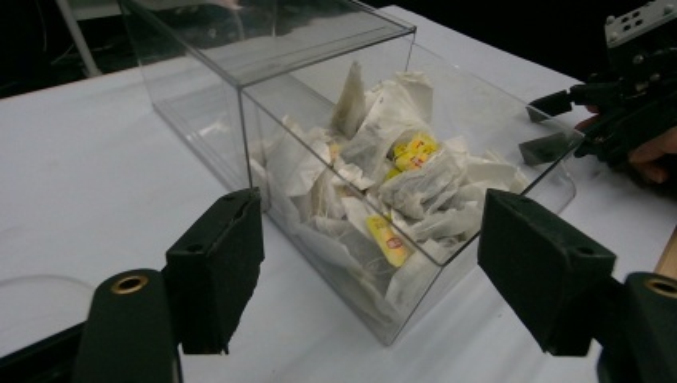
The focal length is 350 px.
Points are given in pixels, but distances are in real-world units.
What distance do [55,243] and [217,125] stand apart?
0.14 metres

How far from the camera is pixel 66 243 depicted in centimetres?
23.4

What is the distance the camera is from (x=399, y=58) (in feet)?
0.88

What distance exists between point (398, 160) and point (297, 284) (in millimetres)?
110

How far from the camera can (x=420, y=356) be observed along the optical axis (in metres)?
0.20

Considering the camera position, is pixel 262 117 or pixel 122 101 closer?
pixel 262 117

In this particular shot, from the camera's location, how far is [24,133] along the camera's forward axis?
0.31 metres

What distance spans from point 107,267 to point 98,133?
154mm

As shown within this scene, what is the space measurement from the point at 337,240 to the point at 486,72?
39.5 centimetres

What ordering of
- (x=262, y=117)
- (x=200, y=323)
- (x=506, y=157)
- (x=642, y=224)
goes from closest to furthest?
(x=200, y=323)
(x=262, y=117)
(x=506, y=157)
(x=642, y=224)

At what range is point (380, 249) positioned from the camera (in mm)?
184

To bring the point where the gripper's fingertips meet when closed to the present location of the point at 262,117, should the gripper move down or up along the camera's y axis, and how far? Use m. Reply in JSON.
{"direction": "up", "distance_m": 0.048}

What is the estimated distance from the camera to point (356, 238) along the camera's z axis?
0.19 metres

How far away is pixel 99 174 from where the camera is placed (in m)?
0.28

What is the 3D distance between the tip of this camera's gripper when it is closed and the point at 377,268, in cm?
8.2

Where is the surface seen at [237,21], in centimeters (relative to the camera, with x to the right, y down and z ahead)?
(-10.4, -17.4, 35.2)

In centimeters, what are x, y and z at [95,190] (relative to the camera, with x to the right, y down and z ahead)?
(-19.0, -0.1, 26.9)

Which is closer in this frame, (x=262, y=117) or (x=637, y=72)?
(x=262, y=117)

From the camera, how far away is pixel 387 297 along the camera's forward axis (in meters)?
0.18

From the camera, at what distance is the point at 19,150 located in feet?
0.96

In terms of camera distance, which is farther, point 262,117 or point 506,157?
point 506,157

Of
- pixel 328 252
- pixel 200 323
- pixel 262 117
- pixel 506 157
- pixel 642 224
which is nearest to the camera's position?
pixel 200 323

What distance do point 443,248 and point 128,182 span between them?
0.807 ft

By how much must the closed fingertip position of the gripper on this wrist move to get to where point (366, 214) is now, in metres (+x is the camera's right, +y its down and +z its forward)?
(0.006, 0.005, 0.082)

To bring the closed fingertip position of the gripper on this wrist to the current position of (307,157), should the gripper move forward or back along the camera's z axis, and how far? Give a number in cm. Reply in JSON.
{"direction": "forward", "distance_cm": 7.0}

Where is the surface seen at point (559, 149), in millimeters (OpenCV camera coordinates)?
(138, -27, 215)

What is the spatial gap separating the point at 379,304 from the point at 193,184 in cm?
18.2
